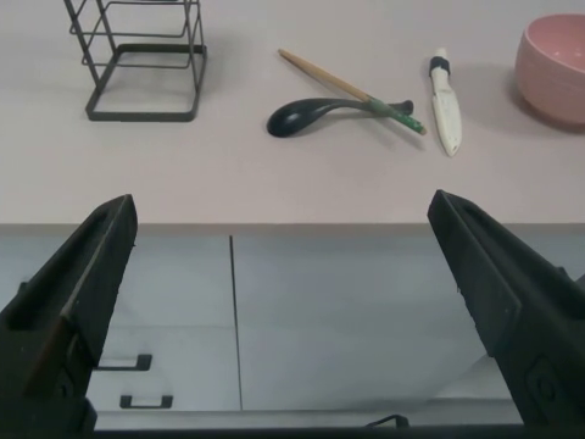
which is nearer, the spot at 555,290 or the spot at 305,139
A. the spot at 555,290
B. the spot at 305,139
A

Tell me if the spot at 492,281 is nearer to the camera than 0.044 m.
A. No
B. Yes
A

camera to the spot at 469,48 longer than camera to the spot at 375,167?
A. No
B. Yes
B

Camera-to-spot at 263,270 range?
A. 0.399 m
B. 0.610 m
A

